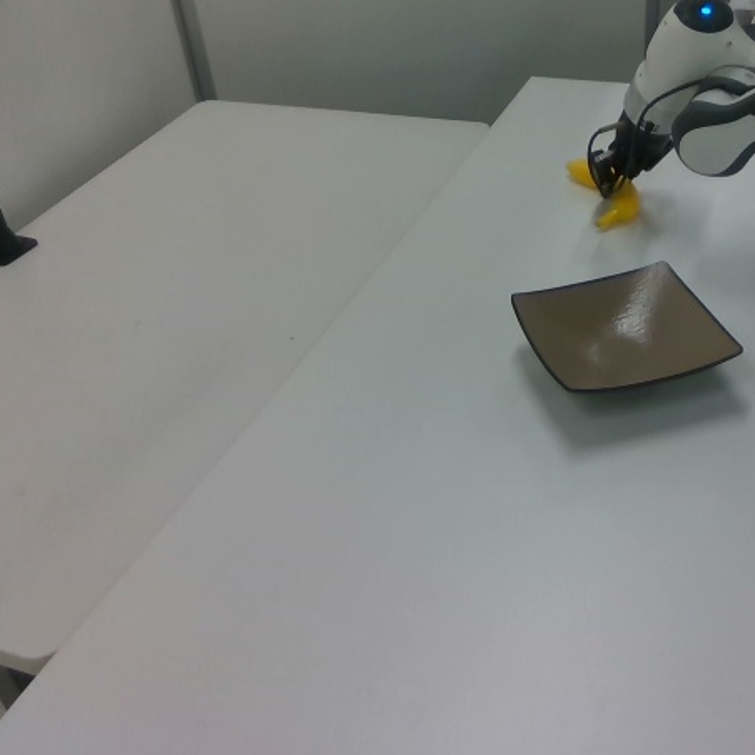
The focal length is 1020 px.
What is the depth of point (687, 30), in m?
1.212
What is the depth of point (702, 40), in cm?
121.2
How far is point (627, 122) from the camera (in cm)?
138.6
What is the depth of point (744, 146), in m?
1.194
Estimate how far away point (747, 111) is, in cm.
116.2
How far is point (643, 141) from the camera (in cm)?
138.4
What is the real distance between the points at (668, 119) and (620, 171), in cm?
14.4
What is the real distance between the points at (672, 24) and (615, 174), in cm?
28.6
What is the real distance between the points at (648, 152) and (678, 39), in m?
0.208
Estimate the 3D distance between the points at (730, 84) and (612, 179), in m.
0.291
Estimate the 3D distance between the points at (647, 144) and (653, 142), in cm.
0.9
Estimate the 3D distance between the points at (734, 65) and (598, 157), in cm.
24.8
